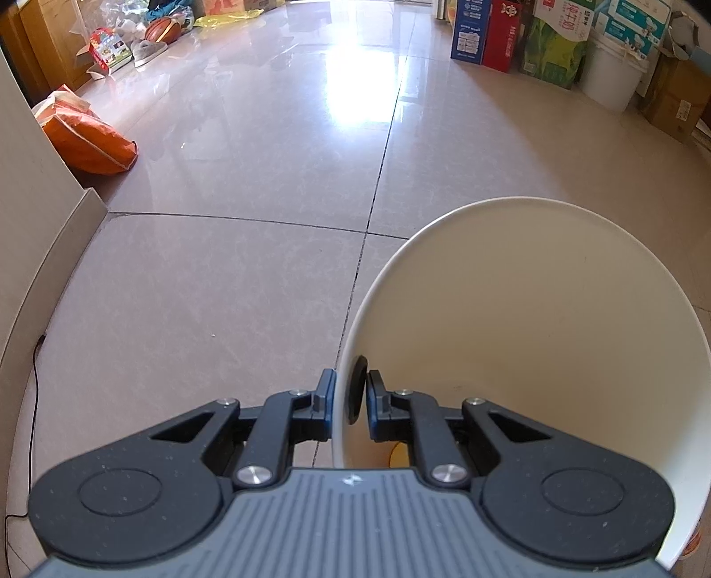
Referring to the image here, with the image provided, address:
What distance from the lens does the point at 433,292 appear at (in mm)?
180

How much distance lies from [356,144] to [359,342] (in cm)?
56.3

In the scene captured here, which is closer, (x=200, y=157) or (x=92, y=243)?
(x=92, y=243)

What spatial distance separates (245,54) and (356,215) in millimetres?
959

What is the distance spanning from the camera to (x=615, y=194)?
53.9 centimetres

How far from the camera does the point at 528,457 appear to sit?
0.061 m

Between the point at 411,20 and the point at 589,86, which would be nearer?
the point at 589,86

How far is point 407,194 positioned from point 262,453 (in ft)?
1.685

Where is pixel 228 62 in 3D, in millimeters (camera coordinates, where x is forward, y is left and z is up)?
(894, 439, 851)

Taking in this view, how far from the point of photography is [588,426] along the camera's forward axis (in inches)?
7.73

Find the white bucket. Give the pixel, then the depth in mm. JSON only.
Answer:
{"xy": [555, 337], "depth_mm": 209}

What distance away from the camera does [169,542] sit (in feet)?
0.127

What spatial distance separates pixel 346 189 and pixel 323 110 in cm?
28.7

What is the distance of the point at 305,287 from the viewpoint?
0.444m

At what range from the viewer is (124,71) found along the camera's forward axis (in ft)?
3.633

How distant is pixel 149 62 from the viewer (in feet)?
3.592

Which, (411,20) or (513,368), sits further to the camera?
(411,20)

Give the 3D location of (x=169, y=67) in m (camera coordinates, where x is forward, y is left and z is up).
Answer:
(0.978, 0.770, 0.986)
